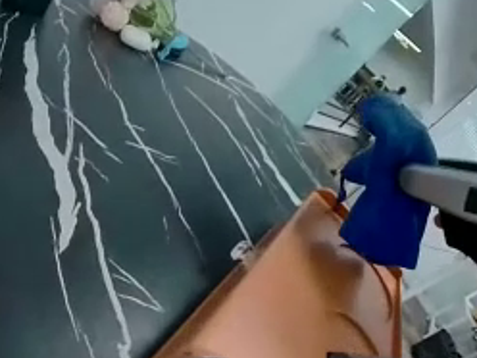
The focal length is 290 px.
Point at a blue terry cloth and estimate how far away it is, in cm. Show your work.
Location: (385, 224)
Opposite edges: (376, 262), (396, 101)
Size in the image = √((396 − 376)² + (262 − 101)²) = 162 px
Actual size ≈ 14.1 cm
Distance = focal length × actual size ÷ size in the image = 290 × 14.1 ÷ 162 = 25.2 cm
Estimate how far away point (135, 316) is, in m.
0.174
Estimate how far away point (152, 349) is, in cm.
16.8
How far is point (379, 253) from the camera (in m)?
0.247
